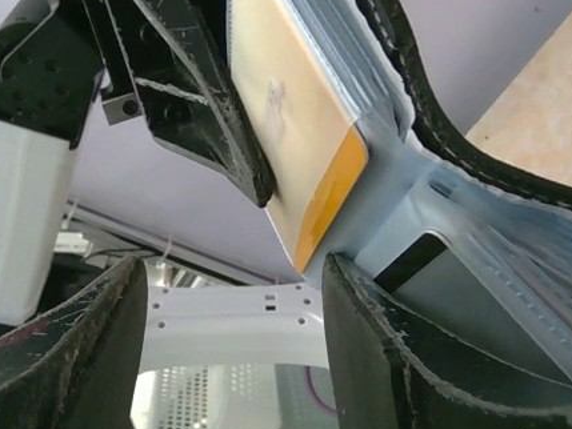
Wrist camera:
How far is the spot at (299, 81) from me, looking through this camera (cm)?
I'd say 11.2 cm.
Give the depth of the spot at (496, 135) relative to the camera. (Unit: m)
Estimated at 0.633 m.
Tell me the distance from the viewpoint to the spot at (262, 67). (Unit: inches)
The spot at (262, 67) sits about 5.1 in away.
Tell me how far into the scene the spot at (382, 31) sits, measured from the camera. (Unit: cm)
9.4 cm or so.
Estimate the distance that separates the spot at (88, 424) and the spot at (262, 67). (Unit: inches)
They're about 3.2 in apart.
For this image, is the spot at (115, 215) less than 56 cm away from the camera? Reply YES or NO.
NO
